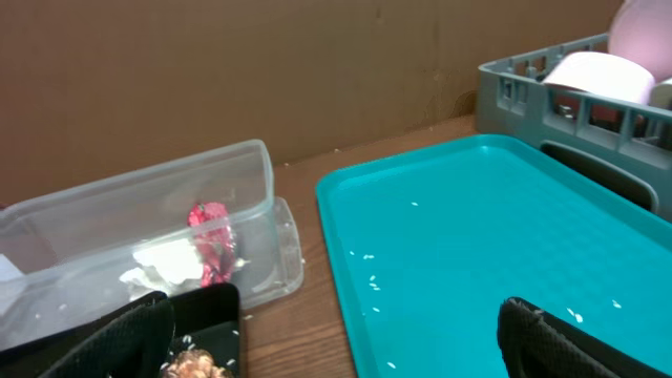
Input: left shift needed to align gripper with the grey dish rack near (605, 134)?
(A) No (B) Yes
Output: (A)
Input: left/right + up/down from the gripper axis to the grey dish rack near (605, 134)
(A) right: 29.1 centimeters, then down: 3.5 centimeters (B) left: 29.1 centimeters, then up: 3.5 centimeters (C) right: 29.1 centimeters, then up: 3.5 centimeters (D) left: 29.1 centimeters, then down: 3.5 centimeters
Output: (A)
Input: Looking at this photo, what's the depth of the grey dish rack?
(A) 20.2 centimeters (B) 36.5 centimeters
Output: (B)
